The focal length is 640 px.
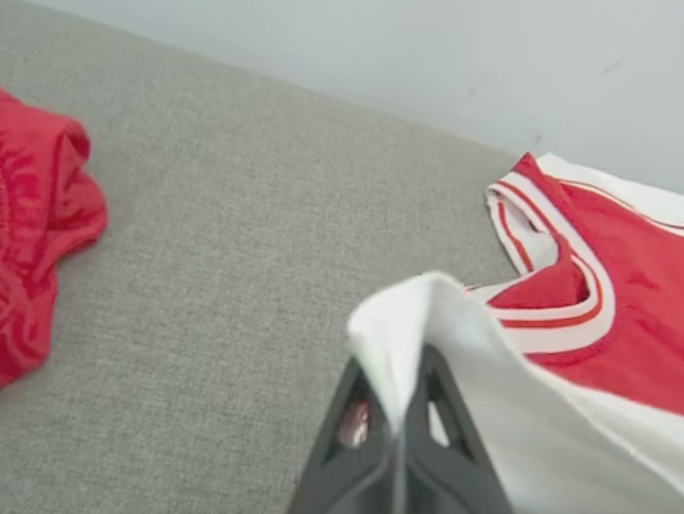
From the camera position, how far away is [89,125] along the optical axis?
299 mm

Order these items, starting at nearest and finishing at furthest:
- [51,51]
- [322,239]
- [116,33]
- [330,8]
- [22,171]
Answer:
[22,171], [322,239], [51,51], [116,33], [330,8]

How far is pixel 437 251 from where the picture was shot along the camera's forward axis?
0.294m

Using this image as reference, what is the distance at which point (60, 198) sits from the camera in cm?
22.5

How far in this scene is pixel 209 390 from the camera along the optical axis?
20.7 cm

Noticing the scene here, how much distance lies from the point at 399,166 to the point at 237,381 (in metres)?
0.176

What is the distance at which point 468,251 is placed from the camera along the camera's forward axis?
30.0cm

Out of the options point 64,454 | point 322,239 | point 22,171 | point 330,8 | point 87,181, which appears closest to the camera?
point 64,454

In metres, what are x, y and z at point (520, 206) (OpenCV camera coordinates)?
(0.092, -0.026, 0.333)

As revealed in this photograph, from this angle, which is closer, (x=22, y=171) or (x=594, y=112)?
(x=22, y=171)

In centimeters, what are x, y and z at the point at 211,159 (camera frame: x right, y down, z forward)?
(-6.0, -4.5, 30.2)

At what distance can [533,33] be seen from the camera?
610 millimetres

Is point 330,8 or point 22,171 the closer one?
point 22,171

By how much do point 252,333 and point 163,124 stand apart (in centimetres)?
13.7

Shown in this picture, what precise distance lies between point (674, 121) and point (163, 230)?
59.2 centimetres

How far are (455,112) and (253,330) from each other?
1.639ft

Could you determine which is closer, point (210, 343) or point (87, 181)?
point (210, 343)

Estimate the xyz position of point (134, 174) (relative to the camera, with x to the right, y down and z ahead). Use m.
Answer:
(-0.088, -0.035, 0.279)

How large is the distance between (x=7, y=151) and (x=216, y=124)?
4.85 inches

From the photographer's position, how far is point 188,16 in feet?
2.063

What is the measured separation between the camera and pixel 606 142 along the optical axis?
2.236 feet

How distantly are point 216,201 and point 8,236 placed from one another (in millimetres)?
90

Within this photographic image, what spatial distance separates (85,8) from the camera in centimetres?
63.2
